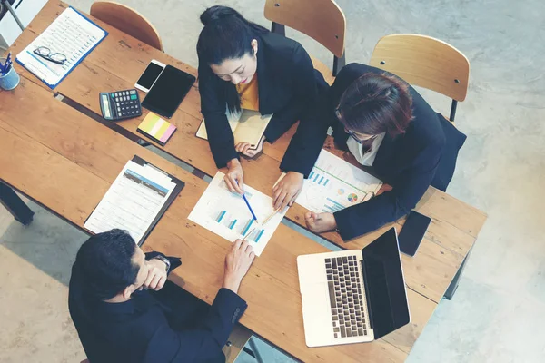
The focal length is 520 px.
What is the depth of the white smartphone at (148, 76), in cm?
226.0
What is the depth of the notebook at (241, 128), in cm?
218.4
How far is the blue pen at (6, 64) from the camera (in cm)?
215.2
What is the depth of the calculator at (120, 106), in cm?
219.7
